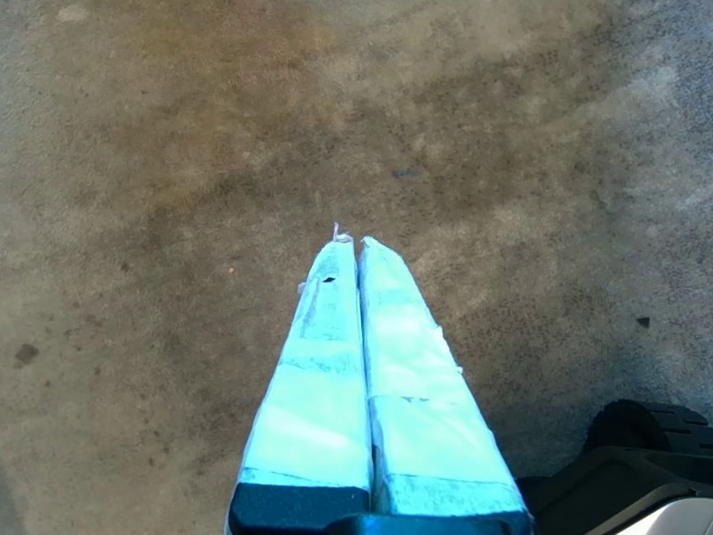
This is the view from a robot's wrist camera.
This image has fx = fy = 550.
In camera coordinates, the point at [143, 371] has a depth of 0.539m.
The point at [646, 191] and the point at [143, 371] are 0.550m apart.
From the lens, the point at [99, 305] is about 0.532m away.
